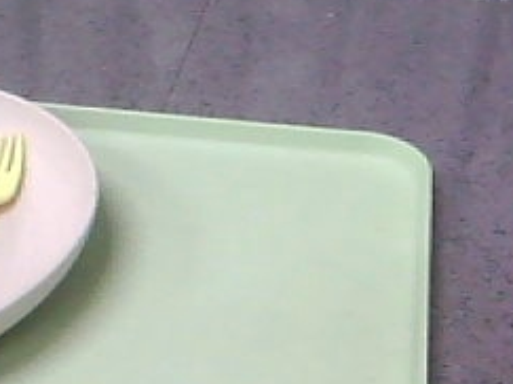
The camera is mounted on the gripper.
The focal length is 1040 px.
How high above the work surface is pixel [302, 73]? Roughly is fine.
0 mm
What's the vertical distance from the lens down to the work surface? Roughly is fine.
267 mm
